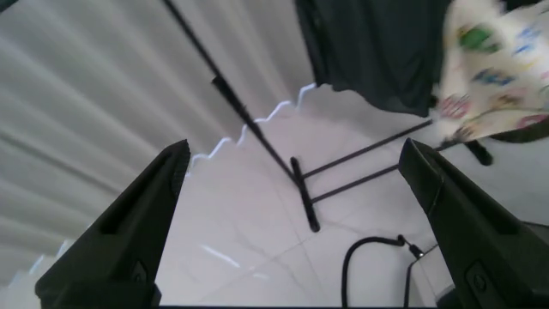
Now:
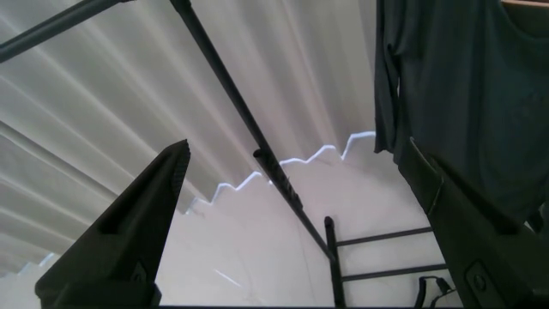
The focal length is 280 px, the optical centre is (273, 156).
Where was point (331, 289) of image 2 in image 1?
[304, 213]
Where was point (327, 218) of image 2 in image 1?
[292, 158]
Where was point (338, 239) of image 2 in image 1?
[303, 172]
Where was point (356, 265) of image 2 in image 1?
[320, 188]
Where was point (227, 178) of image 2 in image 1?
[200, 149]
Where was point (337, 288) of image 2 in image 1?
[309, 210]
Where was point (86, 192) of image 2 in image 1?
[67, 182]
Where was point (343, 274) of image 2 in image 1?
[312, 197]
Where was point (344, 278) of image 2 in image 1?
[313, 200]
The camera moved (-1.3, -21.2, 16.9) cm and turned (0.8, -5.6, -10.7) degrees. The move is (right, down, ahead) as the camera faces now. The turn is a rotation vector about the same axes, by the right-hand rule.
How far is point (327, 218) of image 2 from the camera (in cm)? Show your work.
In image 1: (292, 158)
Lens distortion: small
With the camera's turn undone = (292, 158) rotated by (-0.8, 5.6, 10.7) degrees = (319, 168)
Parallax in y = 168 - 218 = -50 px
Pixels from centre = 168 - 156 = 12 px
Depth = (focal length × move down - pixels from centre × move ahead) / parallax = (280 × (-21.2) - 12 × 16.9) / (-50) = (-5936 - 202.8) / (-50) = -6138.8 / (-50) = 122.8 cm
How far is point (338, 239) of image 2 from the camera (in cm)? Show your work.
In image 1: (303, 172)
Lens distortion: small
With the camera's turn undone = (303, 172) rotated by (-0.8, 5.6, 10.7) degrees = (327, 184)
Parallax in y = 184 - 239 = -55 px
Pixels from centre = 184 - 156 = 28 px
Depth = (focal length × move down - pixels from centre × move ahead) / parallax = (280 × (-21.2) - 28 × 16.9) / (-55) = (-5936 - 473.2) / (-55) = -6409.2 / (-55) = 116.5 cm
